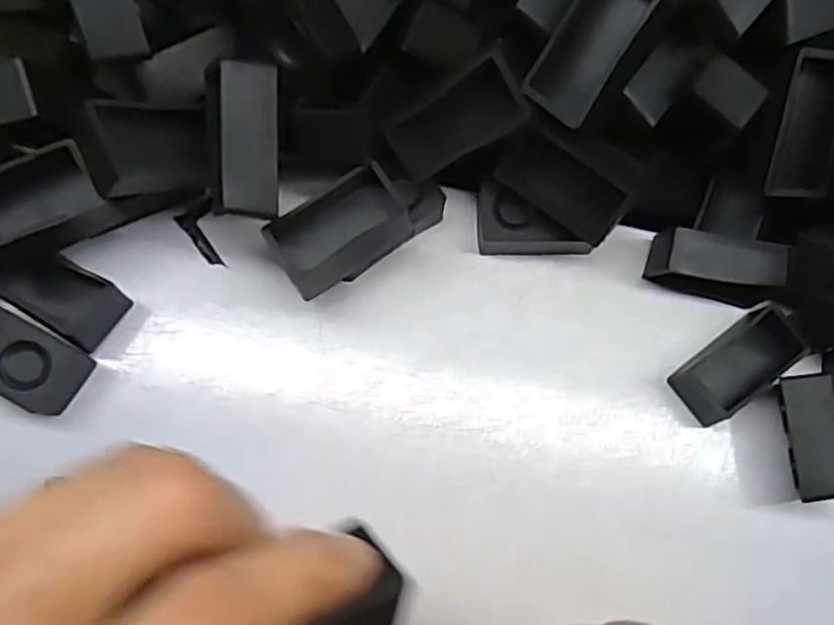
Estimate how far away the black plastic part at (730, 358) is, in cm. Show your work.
Endpoints: (686, 407), (794, 321)
Physical size ≈ 4.9 cm
Apparent size = sqrt((794 - 686)^2 + (407 - 321)^2) = 138 px
Focal length ≈ 680 px
Depth = focal length * physical size / apparent size = 680 * 4.9 / 138 = 24.1 cm
